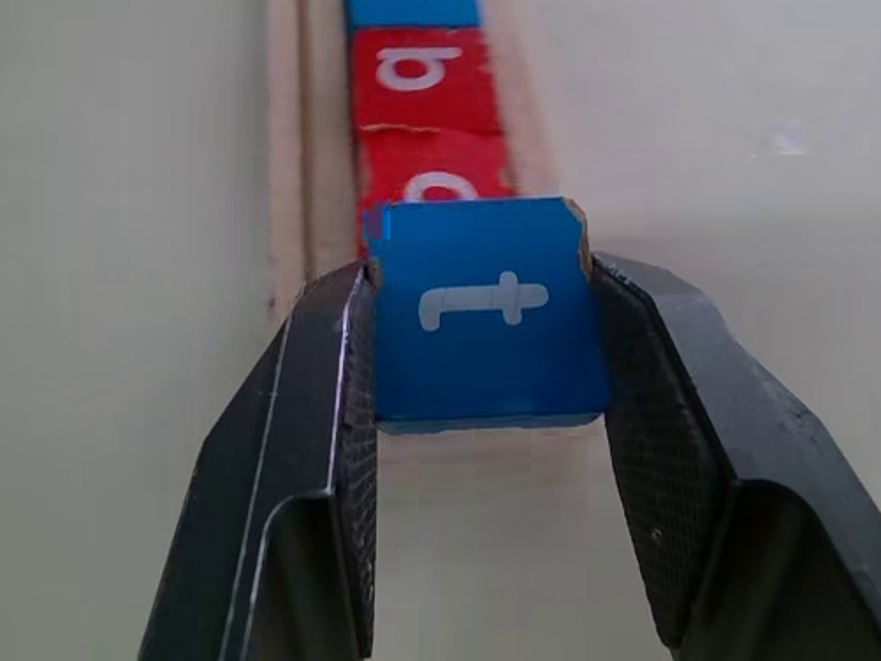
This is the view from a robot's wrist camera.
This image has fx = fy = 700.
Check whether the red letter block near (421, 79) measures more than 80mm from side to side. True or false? False
